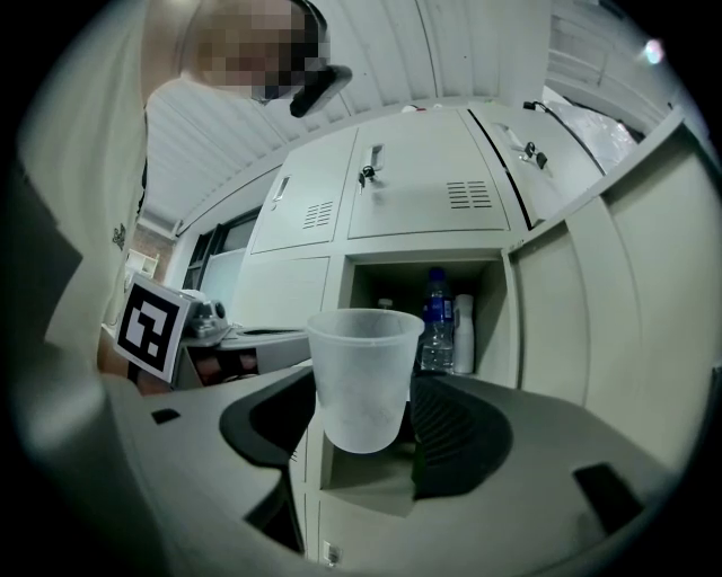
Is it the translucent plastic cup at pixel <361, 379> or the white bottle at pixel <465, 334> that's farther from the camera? the white bottle
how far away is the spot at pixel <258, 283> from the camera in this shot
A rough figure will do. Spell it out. thirty-five centimetres
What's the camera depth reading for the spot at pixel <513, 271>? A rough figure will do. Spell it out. eighteen centimetres
